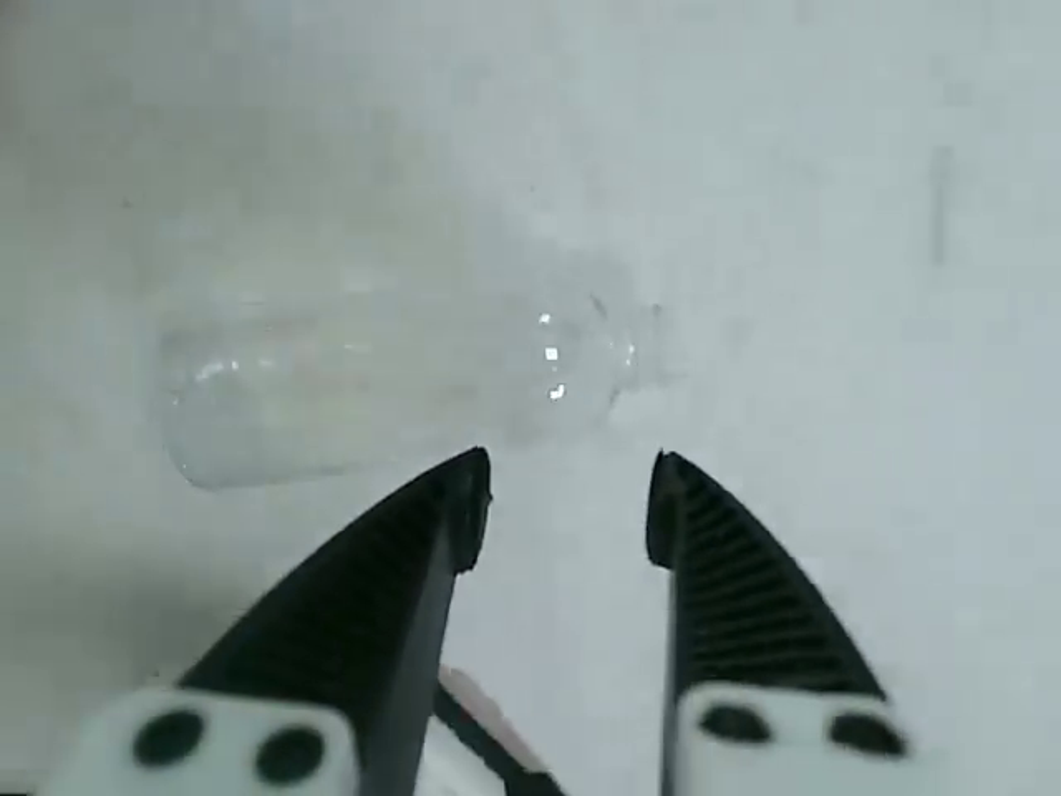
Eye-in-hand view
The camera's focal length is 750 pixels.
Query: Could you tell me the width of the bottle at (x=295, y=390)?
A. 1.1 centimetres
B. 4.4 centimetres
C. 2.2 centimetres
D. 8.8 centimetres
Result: B.
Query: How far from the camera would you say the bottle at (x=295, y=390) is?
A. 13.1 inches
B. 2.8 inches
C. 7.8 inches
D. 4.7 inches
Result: C.
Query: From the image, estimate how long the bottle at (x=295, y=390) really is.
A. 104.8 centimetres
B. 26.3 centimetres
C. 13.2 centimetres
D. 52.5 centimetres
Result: C.
